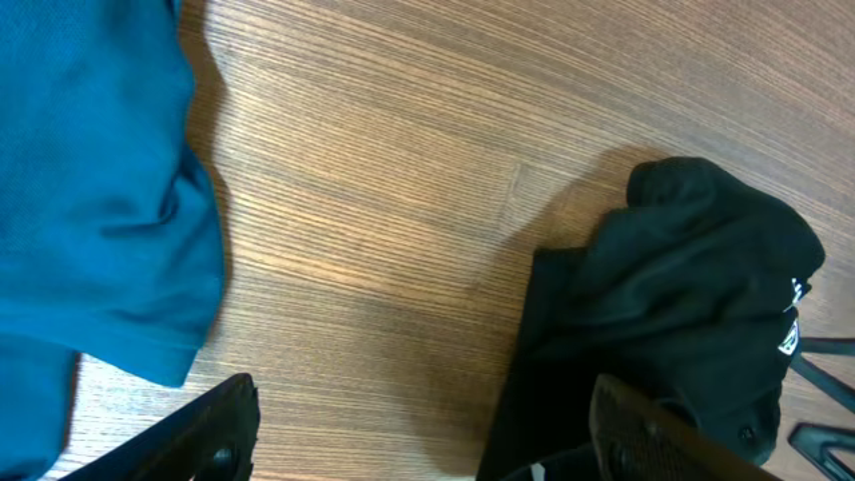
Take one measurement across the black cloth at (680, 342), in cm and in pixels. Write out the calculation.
True span ~ 16.6 cm
Edge pixels: (525, 302), (786, 370)
Apparent span = sqrt((786 - 525)**2 + (370 - 302)**2) = 270 px
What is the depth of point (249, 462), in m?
0.092
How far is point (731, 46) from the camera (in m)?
0.277
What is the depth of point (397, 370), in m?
0.263
